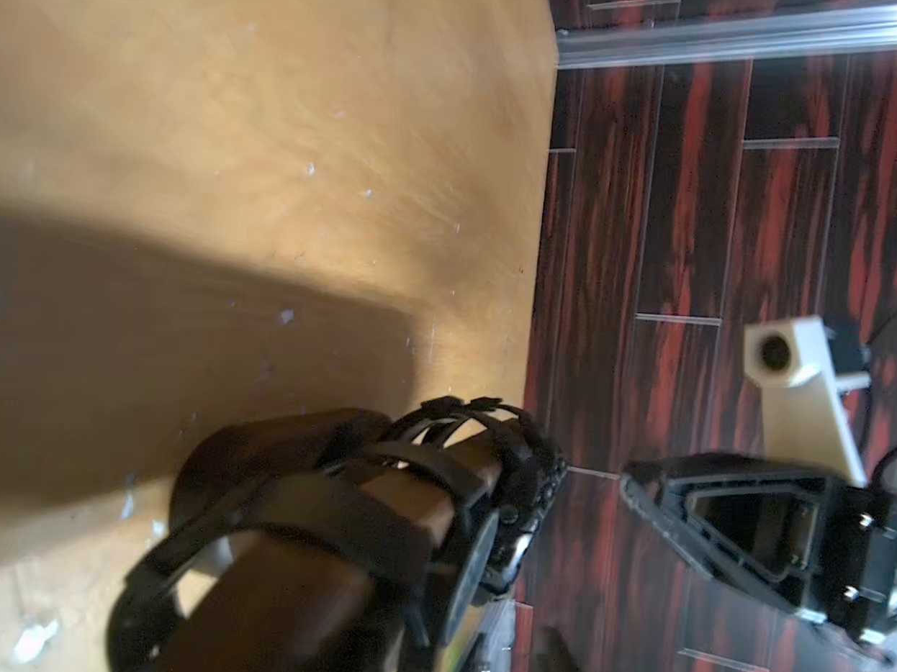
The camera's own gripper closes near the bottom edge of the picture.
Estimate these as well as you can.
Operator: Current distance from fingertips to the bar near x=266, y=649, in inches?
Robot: 1.5 in
